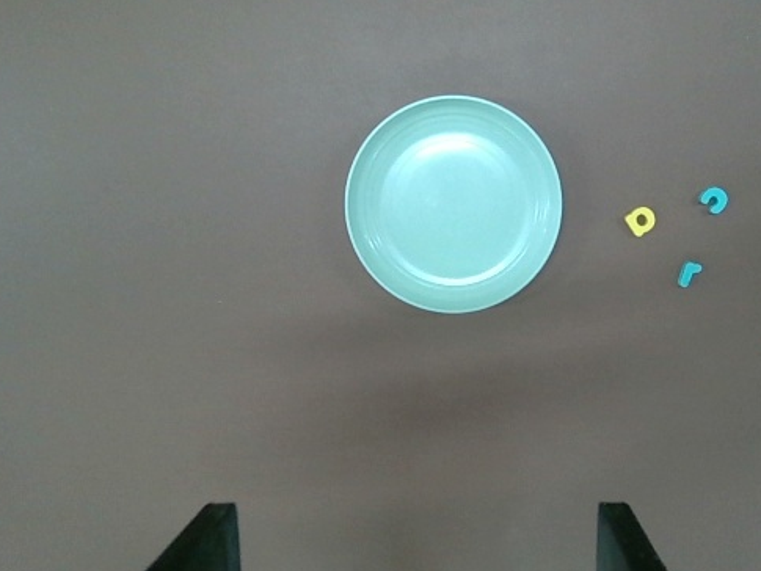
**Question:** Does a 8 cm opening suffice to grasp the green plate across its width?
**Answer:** nope

